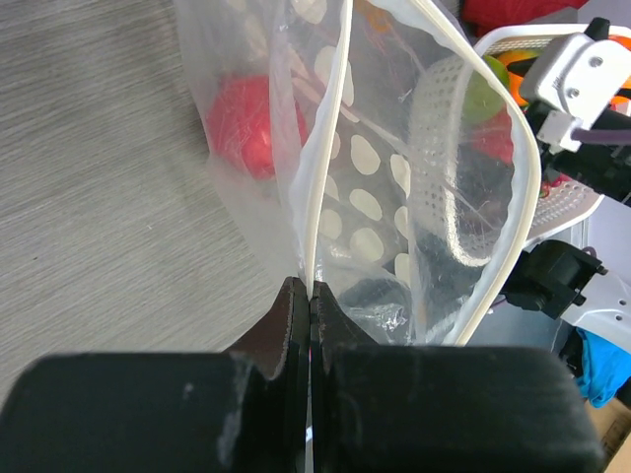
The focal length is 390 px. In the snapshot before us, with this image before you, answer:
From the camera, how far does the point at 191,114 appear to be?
30.7 cm

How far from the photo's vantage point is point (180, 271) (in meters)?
0.340

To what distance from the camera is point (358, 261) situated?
0.641 ft

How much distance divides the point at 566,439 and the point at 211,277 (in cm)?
34.8

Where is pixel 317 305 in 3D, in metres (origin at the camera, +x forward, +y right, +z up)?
(0.112, 0.000, -0.019)

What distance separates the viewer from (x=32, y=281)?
0.282 m

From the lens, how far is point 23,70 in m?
0.246

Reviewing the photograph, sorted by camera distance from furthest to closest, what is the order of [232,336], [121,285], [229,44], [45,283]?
[232,336] > [121,285] > [45,283] > [229,44]

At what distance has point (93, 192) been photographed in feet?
0.940

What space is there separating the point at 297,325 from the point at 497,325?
0.664 meters

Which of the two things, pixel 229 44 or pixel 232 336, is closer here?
pixel 229 44

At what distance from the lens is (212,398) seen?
32mm

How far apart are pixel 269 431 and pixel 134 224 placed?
0.291 metres

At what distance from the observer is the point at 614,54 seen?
220mm

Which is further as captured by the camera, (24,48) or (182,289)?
(182,289)

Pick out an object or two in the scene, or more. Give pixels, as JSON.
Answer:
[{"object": "zip-top bag", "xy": [375, 198]}]

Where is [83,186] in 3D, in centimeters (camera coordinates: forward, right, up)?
(28.2, -17.1, 3.8)

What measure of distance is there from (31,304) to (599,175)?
43.6 centimetres
